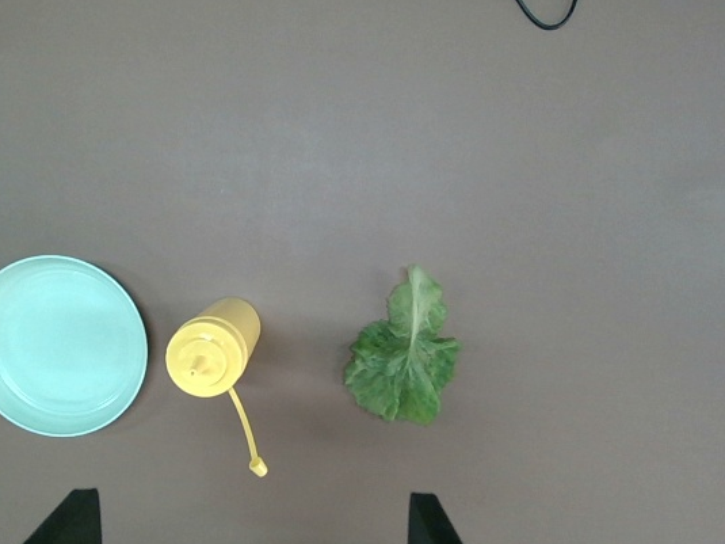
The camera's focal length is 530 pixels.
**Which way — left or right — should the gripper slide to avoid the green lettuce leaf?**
left

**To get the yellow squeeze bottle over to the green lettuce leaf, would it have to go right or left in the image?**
right

